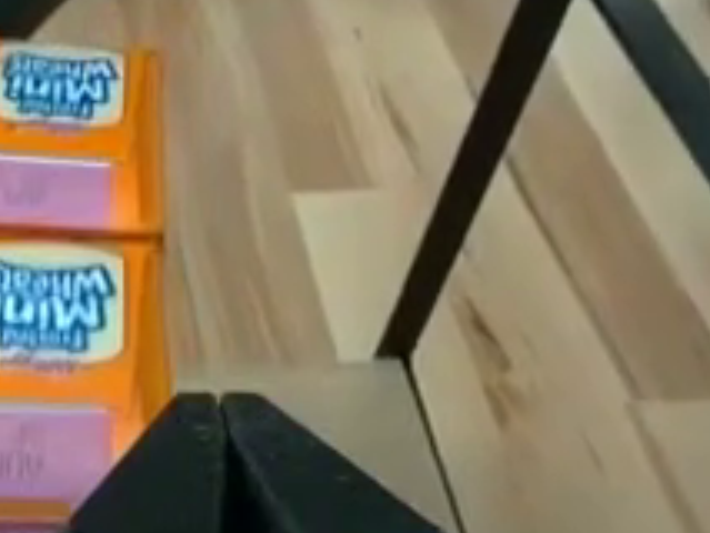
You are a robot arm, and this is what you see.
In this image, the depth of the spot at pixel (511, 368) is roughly 0.375 metres.
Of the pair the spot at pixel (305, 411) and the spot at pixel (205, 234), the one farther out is the spot at pixel (205, 234).
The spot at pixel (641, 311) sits 0.405 metres from the camera.
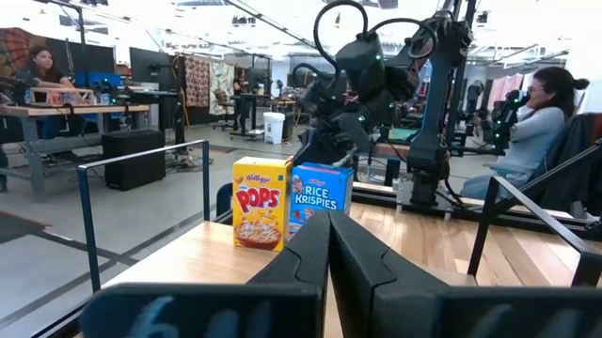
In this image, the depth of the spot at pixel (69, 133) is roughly 3.214 metres.
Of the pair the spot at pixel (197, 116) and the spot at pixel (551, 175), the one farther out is the spot at pixel (197, 116).
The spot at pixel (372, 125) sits 0.473 metres from the camera.
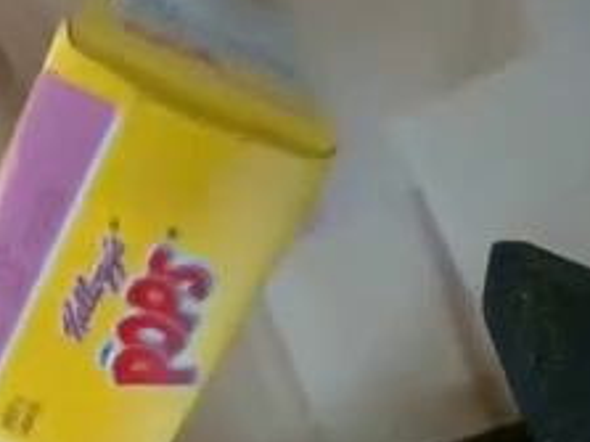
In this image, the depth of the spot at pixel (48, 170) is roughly 0.122 metres.
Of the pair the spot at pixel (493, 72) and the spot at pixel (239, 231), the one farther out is the spot at pixel (493, 72).
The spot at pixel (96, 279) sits 0.128 metres from the camera.
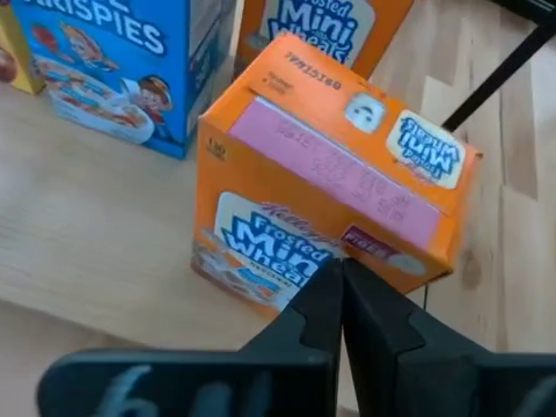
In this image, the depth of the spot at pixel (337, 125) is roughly 0.095 metres.
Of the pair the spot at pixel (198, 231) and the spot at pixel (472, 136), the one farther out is the spot at pixel (472, 136).
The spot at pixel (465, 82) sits 0.390 metres from the camera.
